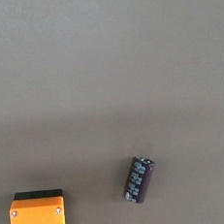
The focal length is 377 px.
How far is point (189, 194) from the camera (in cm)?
56.5
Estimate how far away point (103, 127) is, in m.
0.539
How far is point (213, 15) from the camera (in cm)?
51.7
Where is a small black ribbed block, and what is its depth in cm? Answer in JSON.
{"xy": [140, 178], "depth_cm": 52.8}
